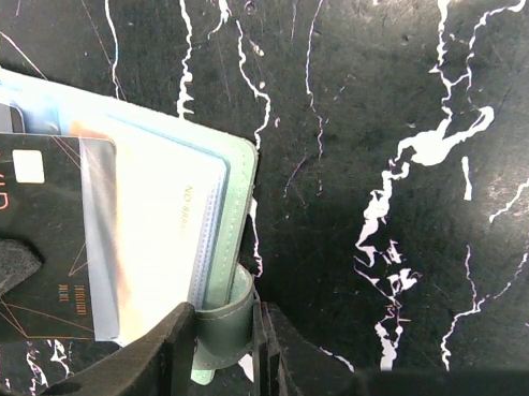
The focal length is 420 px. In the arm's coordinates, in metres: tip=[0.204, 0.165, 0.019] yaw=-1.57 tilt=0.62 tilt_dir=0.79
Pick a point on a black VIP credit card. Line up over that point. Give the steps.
Black VIP credit card: at (11, 187)
Spot straight below the gripper: (223, 309)
Offset right in the picture: about -0.069 m
Offset up in the picture: about 0.040 m
Picture right, in the arm's axes = (cos(yaw), sin(yaw)) = (cos(-1.57), sin(-1.57)) = (0.001, -1.000)
Picture up, in the arm's axes = (-sin(yaw), cos(yaw)) = (1.000, 0.001)
Move = offset right * picture right + offset up * picture up = -0.069 * (0.001, -1.000) + 0.040 * (1.000, 0.001) = (0.040, 0.069) m
New position = tip + move = (0.204, 0.165) + (0.040, 0.069) = (0.244, 0.234) m
Distance to move = sqrt(0.040^2 + 0.069^2) = 0.080 m
Lined up before the move (within 0.02 m)? 0.080 >= 0.02, so no
